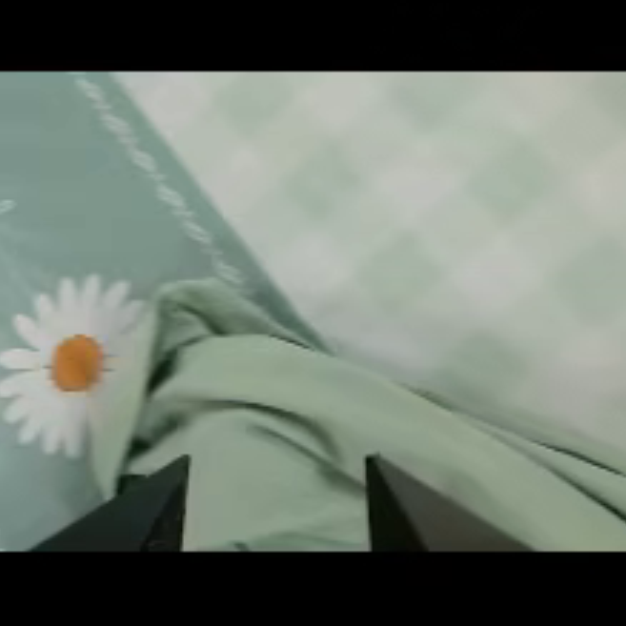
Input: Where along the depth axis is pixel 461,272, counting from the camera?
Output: 38.6 centimetres
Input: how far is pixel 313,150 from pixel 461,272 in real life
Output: 11.9 centimetres
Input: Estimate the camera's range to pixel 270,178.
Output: 41.6 centimetres
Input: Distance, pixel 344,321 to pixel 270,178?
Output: 10.3 centimetres
